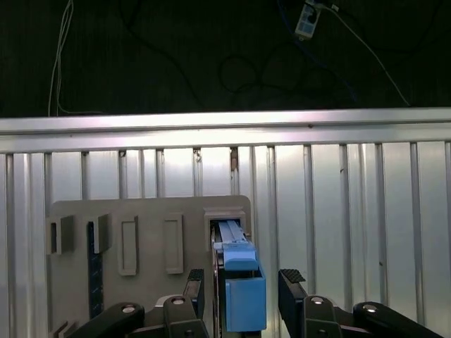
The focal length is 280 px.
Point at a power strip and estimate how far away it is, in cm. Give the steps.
Location: (304, 31)
Edge pixels: (299, 16), (317, 23)
Span in the image = √((317 − 299)² + (23 − 16)²) = 19 px
Actual span ≈ 7.5 cm
Depth = focal length × actual span ÷ span in the image = 280 × 7.5 ÷ 19 = 110.5 cm
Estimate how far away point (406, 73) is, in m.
1.161
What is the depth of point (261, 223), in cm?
30.0
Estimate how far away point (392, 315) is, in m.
0.107
